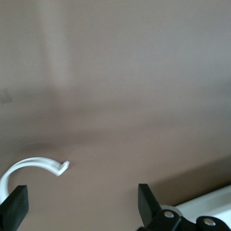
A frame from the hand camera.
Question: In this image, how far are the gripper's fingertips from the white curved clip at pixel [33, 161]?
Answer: 27.9 cm

